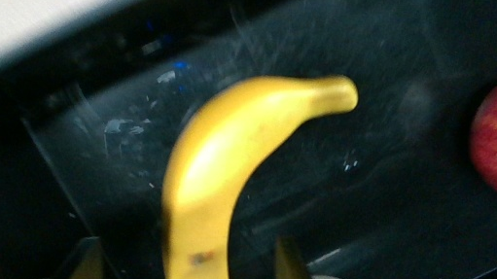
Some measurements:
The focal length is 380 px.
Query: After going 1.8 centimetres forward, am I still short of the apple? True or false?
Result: true
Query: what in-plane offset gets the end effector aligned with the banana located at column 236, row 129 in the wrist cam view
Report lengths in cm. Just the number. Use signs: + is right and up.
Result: (2.1, 5.2)
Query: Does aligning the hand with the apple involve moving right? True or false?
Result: true
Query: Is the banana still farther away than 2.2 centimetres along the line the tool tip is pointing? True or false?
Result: false
